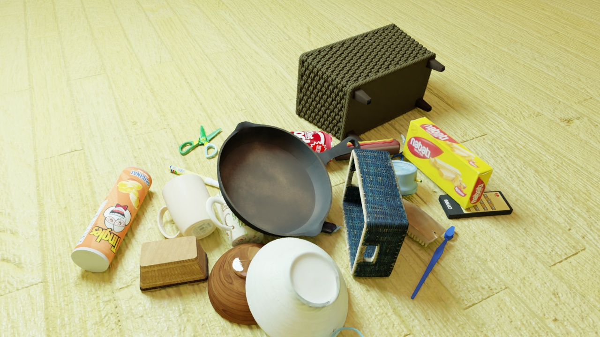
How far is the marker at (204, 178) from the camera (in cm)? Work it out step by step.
Edges: (169, 168), (218, 184)
Real size across the view ≈ 11.2 cm
Apparent size = √((218 − 169)² + (184 − 168)²) = 52 px
Focal length ≈ 430 px
Depth = focal length × real size / apparent size = 430 × 11.2 / 52 = 92.6 cm
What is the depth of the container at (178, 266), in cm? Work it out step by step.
Edges: (139, 264), (208, 264)
Real size across the view ≈ 11.5 cm
Apparent size = 208 − 139 = 69 px
Depth = focal length × real size / apparent size = 430 × 11.5 / 69 = 71.7 cm
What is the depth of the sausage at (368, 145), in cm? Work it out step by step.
Edges: (335, 158), (399, 151)
Real size across the view ≈ 14.5 cm
Apparent size = √((399 − 335)² + (158 − 151)²) = 64 px
Depth = focal length × real size / apparent size = 430 × 14.5 / 64 = 97.4 cm
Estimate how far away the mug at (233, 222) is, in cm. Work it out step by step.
Edges: (210, 196), (257, 242)
Real size across the view ≈ 11.7 cm
Apparent size = √((257 − 210)² + (242 − 196)²) = 66 px
Depth = focal length × real size / apparent size = 430 × 11.7 / 66 = 76.2 cm
